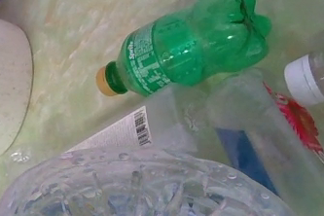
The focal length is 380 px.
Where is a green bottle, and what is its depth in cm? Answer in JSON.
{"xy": [191, 42], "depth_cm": 27.1}
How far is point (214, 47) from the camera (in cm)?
26.5
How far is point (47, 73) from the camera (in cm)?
51.7
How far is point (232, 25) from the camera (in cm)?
25.4
